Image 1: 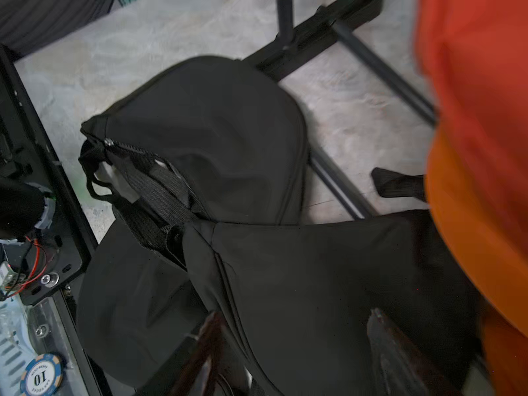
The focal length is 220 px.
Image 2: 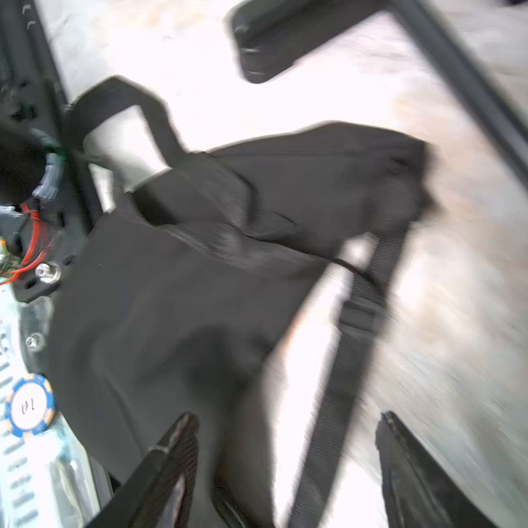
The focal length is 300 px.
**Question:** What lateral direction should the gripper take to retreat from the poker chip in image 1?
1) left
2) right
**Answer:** 2

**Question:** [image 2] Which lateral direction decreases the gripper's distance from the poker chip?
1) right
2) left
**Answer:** 2

